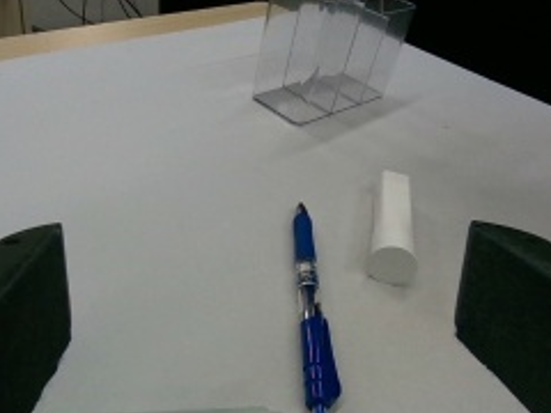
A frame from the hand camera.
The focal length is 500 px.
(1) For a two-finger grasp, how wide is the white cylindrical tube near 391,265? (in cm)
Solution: It measures about 2.2 cm.
